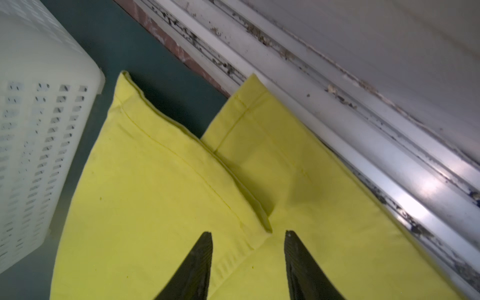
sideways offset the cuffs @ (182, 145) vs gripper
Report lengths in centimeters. 5.0 left
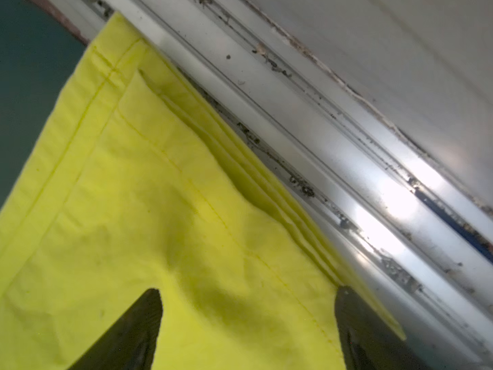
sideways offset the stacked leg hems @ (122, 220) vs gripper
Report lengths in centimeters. 6.2 left
